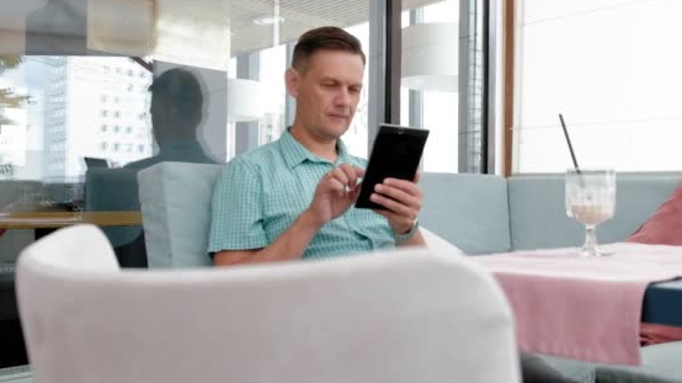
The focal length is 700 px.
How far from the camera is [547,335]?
35.8 inches

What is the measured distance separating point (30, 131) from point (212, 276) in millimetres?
2151

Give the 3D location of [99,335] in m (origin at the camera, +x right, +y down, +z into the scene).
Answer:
(-0.13, 0.08, 0.38)

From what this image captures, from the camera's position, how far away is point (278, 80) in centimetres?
309

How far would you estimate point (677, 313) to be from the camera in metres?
0.80

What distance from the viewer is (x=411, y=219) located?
1.60m

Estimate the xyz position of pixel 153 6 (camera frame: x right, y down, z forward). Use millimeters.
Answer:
(-689, -678, 2598)

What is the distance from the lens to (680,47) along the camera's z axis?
11.1 feet

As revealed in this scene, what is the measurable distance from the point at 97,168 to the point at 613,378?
69.2 inches

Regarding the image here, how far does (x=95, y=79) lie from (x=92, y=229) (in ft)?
6.54

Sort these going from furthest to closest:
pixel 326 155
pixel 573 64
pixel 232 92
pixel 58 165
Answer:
pixel 573 64, pixel 232 92, pixel 58 165, pixel 326 155

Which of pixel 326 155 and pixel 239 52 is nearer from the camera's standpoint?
pixel 326 155

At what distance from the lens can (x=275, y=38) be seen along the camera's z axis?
10.1ft

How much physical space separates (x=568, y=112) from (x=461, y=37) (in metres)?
0.78

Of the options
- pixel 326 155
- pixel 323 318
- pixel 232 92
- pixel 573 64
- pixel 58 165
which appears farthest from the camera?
pixel 573 64

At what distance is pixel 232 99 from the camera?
9.40ft

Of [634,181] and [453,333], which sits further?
[634,181]

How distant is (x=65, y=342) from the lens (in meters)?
0.40

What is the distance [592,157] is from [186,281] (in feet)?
12.1

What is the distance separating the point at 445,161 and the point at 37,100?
241cm

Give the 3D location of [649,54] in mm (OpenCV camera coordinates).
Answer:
(1544, -684, 3508)

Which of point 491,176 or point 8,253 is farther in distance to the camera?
point 491,176

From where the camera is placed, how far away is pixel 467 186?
2910mm
